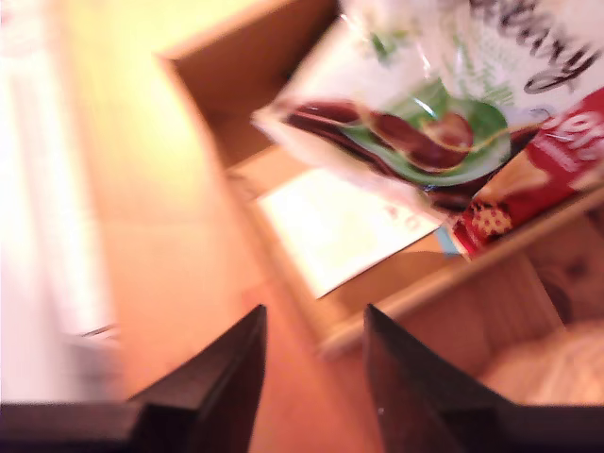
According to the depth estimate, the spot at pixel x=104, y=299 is 289 mm from the camera.
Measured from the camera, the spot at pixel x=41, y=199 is 315 mm away.
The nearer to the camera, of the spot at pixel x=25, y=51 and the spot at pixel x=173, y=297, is the spot at pixel x=173, y=297.
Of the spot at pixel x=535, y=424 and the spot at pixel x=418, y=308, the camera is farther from the spot at pixel x=418, y=308.
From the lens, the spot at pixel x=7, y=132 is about 328 mm away.
